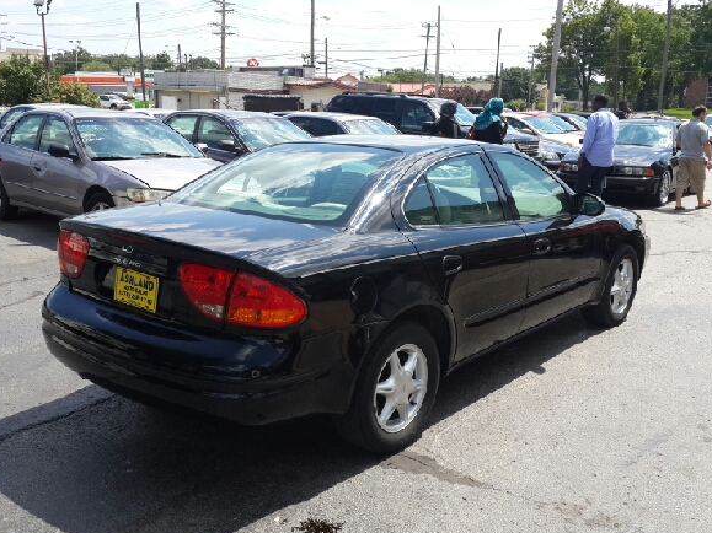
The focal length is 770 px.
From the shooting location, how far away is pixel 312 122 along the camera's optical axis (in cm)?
1362

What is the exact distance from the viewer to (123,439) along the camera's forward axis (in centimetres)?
398

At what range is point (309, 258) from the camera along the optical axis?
338cm

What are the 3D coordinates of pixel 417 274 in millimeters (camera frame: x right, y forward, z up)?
(303, 3810, -39)

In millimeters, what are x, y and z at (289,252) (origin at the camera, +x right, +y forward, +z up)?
(-289, 3380, 62)

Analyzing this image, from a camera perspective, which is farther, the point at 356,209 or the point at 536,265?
the point at 536,265

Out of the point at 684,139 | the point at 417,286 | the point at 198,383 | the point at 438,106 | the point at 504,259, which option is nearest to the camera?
the point at 198,383

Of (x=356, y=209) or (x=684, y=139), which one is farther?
(x=684, y=139)

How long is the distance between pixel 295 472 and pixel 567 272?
2523mm

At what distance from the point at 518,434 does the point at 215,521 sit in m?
1.77

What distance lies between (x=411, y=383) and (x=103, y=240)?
5.43ft

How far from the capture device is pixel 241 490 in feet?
11.5

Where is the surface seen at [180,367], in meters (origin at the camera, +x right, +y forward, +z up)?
(-0.74, 3.25, -0.43)

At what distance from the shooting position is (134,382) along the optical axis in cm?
340

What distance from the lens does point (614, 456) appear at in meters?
3.97

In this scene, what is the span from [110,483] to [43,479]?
1.01ft

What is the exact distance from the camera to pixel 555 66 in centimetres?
3432

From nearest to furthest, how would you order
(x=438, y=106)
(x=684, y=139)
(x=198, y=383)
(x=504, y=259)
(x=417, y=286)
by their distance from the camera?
(x=198, y=383) → (x=417, y=286) → (x=504, y=259) → (x=684, y=139) → (x=438, y=106)

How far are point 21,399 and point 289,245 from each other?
2.12 metres

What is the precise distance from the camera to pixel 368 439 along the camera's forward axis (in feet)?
12.1

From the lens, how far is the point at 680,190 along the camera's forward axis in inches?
533

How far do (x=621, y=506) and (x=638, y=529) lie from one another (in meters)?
0.20

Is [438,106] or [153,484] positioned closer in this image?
[153,484]
